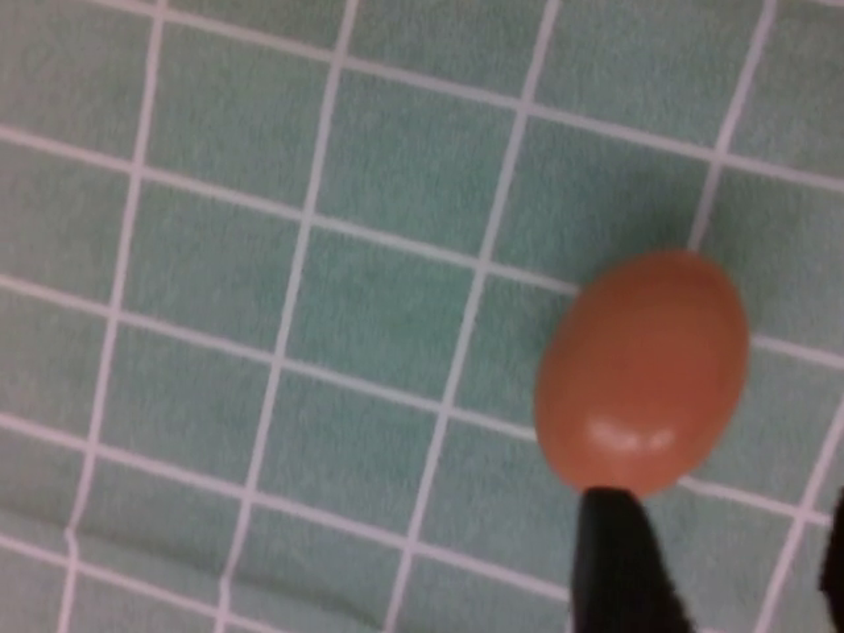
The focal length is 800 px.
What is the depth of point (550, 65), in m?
0.196
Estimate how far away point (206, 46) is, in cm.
20.7
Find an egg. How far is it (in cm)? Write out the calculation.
Location: (642, 368)
Opposite edges: (585, 489), (701, 257)
Span in pixels = sqrt((701 - 585)**2 + (489 - 257)**2) = 259 px
Real span ~ 5.7 cm
Depth = focal length * real span / span in pixels = 800 * 5.7 / 259 = 17.6 cm
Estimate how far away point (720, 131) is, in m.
0.193
